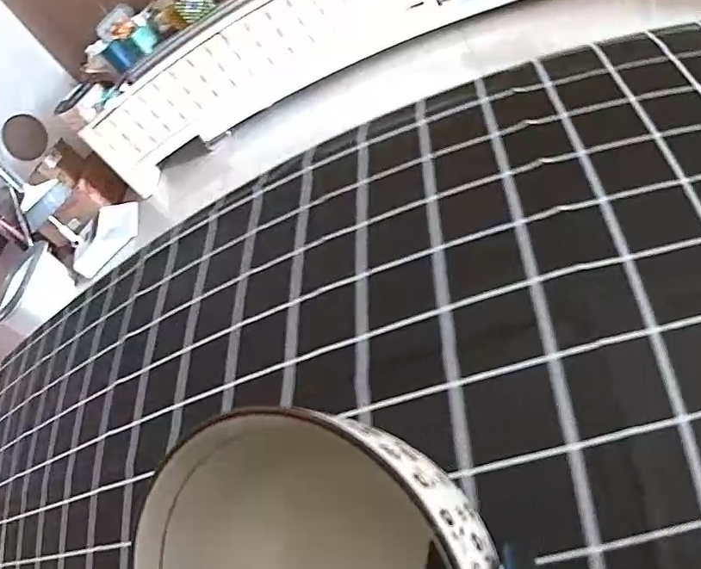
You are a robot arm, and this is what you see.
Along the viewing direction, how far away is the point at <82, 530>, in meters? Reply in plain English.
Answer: The distance from the camera to the point at <82, 530> is 0.359 m.
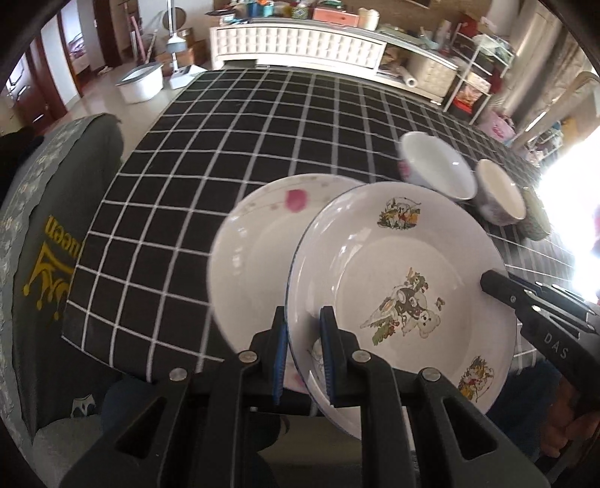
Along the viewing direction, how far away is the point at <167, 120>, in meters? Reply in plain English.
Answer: The distance from the camera to the point at <167, 120> is 0.292 m.
